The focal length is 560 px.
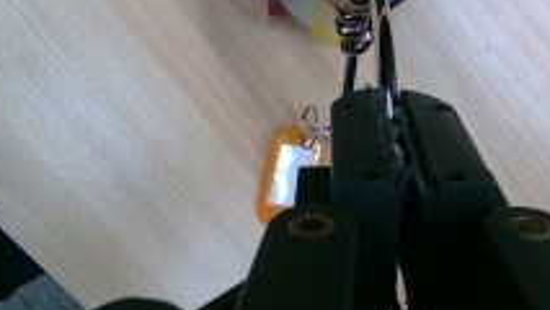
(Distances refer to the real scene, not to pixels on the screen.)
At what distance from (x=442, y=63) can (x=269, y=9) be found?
79 millimetres

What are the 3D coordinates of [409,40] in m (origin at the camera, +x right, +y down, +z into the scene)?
(0.058, -0.050, 0.236)

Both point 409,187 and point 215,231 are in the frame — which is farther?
point 215,231

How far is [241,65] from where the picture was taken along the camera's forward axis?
0.233 metres

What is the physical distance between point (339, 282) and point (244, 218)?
0.617ft

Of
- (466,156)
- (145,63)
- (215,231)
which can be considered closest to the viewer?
(466,156)

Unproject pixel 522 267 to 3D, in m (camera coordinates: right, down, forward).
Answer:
(0.029, 0.013, 0.063)

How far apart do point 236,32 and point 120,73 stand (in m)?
0.049

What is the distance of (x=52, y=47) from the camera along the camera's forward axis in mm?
225

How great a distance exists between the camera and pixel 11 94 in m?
0.228

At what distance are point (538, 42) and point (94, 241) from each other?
0.212 m

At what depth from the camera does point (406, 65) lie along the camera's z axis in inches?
9.40

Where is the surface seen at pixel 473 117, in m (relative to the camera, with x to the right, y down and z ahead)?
(0.091, -0.017, 0.247)

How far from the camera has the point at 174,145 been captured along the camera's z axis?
0.239 metres

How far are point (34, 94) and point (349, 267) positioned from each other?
0.639 ft

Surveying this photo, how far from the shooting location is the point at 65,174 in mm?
238

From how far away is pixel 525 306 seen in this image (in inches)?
2.32

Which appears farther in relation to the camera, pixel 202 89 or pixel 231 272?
pixel 231 272

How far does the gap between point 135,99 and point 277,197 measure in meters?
0.071

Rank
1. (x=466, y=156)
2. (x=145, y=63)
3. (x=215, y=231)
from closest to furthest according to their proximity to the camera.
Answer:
(x=466, y=156) < (x=145, y=63) < (x=215, y=231)

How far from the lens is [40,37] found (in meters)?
0.223

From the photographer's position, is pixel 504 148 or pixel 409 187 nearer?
pixel 409 187

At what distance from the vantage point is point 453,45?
9.37 inches
